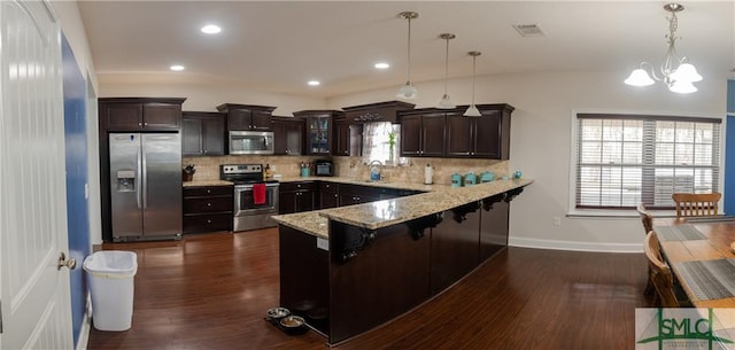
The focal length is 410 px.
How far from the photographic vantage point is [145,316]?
329cm

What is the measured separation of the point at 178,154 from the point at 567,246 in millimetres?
5715

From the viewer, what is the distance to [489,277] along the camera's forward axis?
436 cm

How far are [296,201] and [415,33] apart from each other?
168 inches

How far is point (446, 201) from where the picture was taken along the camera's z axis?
3469mm

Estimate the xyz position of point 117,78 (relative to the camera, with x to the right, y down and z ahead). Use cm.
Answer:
(-384, -148, 624)

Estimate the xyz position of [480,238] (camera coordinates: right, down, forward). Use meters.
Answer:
(1.32, 0.73, 4.71)

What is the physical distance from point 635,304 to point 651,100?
3082mm

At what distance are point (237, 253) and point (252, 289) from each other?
1.51m

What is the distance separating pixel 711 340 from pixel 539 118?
4559 mm

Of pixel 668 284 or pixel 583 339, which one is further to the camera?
pixel 583 339

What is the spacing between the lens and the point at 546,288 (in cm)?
400

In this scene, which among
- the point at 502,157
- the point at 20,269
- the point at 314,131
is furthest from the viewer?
the point at 314,131

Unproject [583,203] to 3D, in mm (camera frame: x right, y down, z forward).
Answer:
(3004, 398, 5625)

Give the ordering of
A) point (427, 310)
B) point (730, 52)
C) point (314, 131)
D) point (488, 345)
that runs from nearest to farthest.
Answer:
1. point (488, 345)
2. point (427, 310)
3. point (730, 52)
4. point (314, 131)

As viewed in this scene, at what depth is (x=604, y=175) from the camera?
5.59m

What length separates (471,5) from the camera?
3148mm

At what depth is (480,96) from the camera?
5.95 metres

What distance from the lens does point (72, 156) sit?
2479 mm

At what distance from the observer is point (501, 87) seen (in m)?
5.81

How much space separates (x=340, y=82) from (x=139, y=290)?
13.6 ft

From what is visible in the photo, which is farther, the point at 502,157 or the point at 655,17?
the point at 502,157

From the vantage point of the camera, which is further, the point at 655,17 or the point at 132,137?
the point at 132,137
